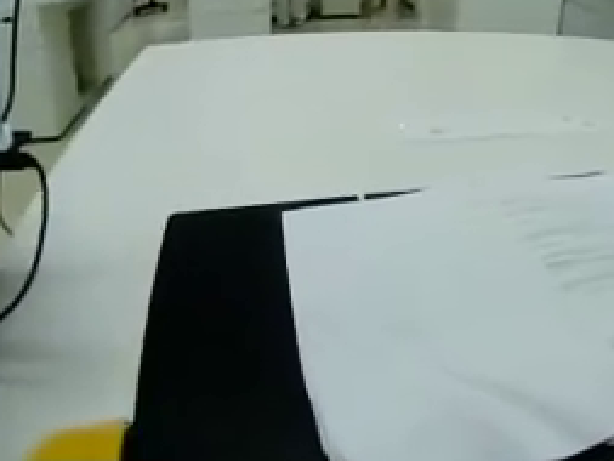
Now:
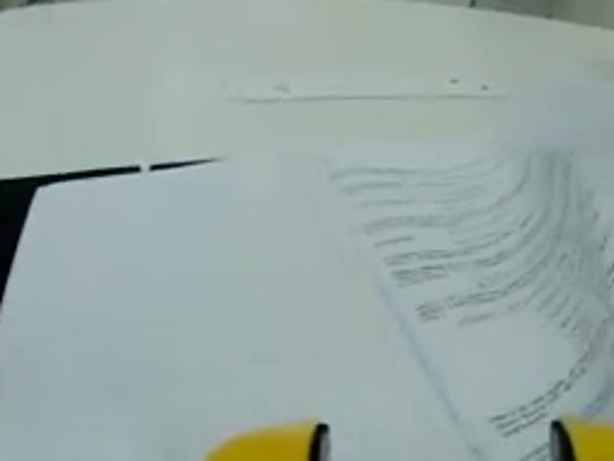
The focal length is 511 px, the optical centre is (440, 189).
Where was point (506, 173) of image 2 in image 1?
[611, 198]
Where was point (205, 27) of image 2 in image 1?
[352, 70]
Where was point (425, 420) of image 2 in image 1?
[576, 343]
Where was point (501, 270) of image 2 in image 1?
[611, 263]
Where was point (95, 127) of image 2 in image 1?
[306, 165]
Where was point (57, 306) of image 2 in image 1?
[339, 291]
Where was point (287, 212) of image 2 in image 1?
[475, 228]
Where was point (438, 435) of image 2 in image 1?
[583, 350]
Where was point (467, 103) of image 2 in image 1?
[577, 138]
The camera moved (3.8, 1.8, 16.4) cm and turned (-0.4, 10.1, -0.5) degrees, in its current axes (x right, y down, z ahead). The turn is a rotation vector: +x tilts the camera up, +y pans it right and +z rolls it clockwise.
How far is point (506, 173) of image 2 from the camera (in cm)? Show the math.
Match in image 1: (611, 198)
Lens distortion: too large to triangulate
Depth by eye ~ 36.1 cm
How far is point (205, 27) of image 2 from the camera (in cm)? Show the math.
Match in image 1: (352, 70)
Lens distortion: too large to triangulate
Depth by eye ~ 63.2 cm
